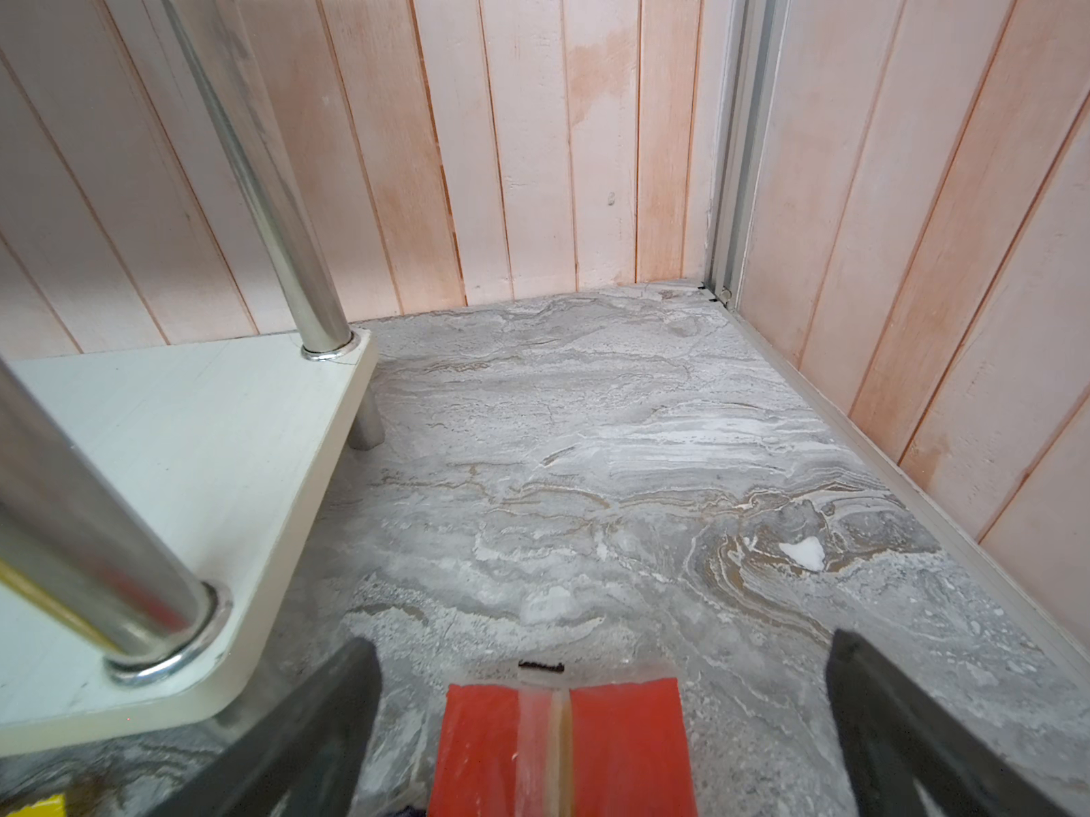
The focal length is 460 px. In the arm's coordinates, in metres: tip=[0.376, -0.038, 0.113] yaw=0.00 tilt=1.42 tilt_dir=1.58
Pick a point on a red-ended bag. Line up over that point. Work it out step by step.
Red-ended bag: at (563, 750)
Where the gripper would land: (616, 809)
Error right in the image ≈ -0.018 m
Error up in the image ≈ 0.016 m
Image right, in the arm's axes = (cos(yaw), sin(yaw)) = (cos(0.00), sin(0.00)) = (1.000, 0.000)
Image up, in the arm's axes = (-sin(yaw), cos(yaw)) = (0.000, 1.000)
Move = error right × image right + error up × image up = -0.018 × (1.000, 0.000) + 0.016 × (0.000, 1.000) = (-0.018, 0.016) m
Target = tip + move = (0.376, -0.038) + (-0.018, 0.016) = (0.358, -0.022) m
Distance to move = √((-0.018)² + 0.016²) = 0.024 m
Lined up to begin with (within 0.02 m)? 0.024 ≥ 0.02, so no
